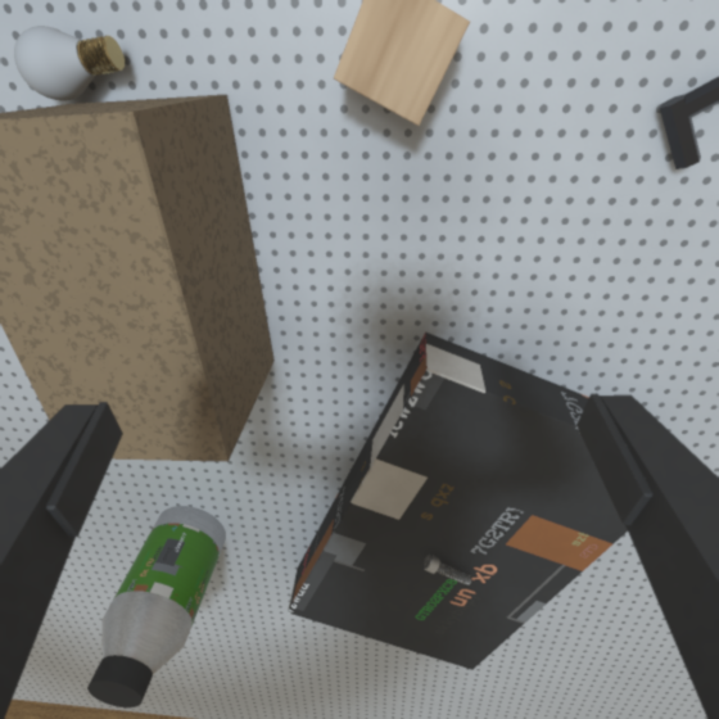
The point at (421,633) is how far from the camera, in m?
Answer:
It's 0.332 m away.
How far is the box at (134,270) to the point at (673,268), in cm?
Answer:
Around 22.6 cm, point to point.
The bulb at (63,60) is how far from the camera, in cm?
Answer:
Maybe 17.9 cm.
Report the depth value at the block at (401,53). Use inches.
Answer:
Approximately 6.2 in.
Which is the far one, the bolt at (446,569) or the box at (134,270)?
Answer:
The bolt lies farther out.
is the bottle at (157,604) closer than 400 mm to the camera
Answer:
yep
